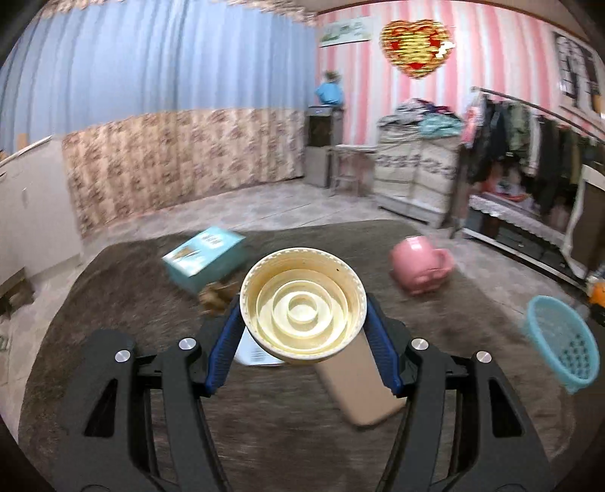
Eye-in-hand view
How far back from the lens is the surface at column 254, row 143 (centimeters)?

The depth is 249.8cm.

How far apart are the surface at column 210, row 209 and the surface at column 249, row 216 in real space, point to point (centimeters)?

Just about 44.0cm.

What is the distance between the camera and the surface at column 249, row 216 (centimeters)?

192.6cm or so.

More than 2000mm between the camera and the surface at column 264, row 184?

yes

